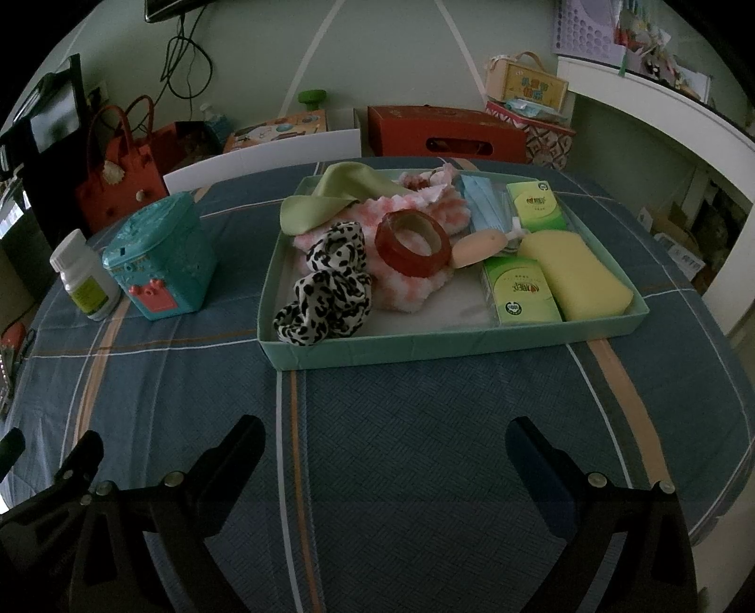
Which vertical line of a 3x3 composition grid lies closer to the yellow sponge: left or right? right
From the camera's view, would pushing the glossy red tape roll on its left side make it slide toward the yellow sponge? yes
